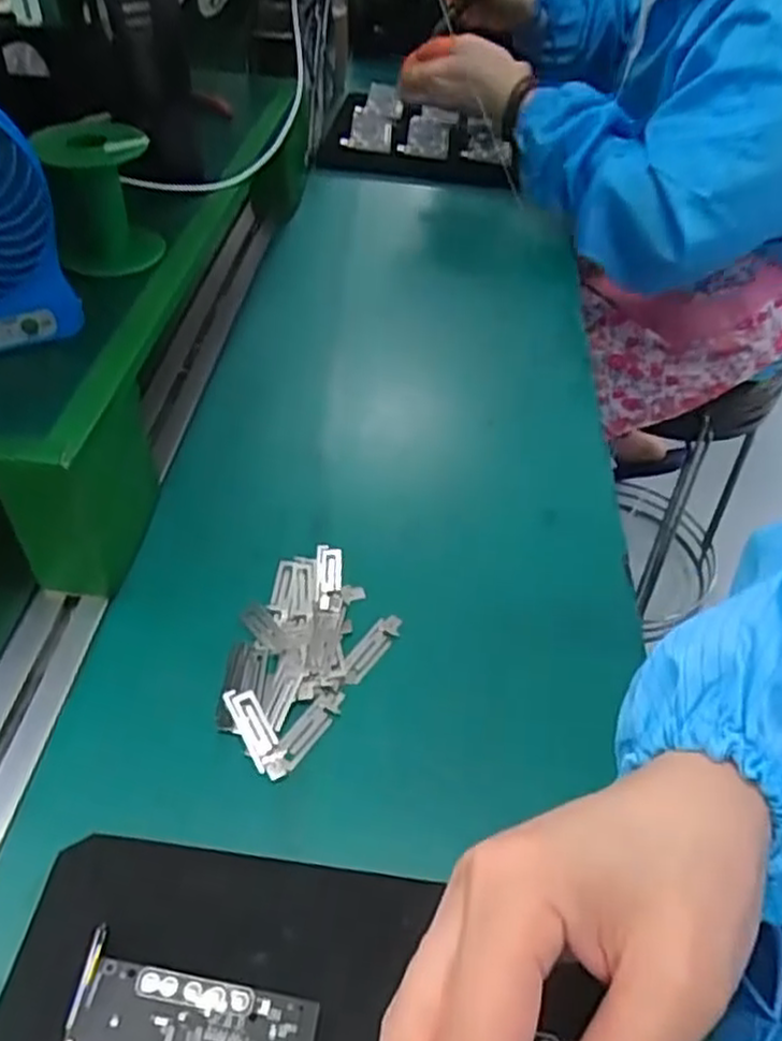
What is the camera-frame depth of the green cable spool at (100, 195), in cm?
48.3
